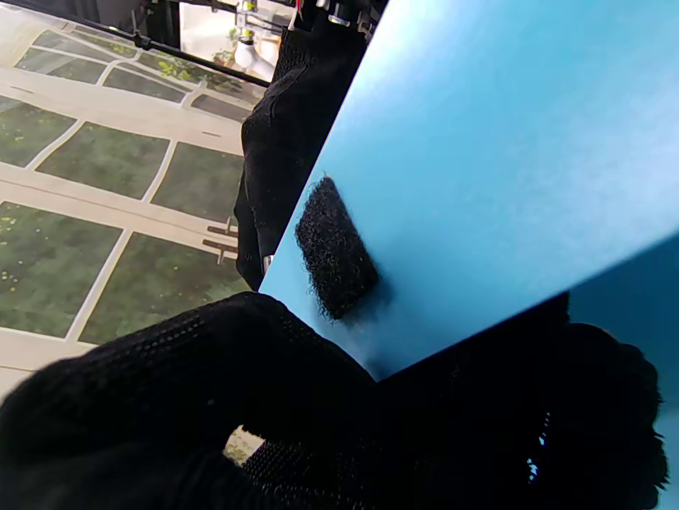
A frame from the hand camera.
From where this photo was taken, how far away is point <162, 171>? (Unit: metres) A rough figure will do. 0.75 metres
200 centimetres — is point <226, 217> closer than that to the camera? yes
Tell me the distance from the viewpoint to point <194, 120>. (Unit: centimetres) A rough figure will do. 91 centimetres
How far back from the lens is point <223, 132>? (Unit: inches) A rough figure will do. 36 inches
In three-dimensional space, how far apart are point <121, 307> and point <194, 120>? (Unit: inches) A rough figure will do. 21 inches
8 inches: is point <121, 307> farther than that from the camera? yes
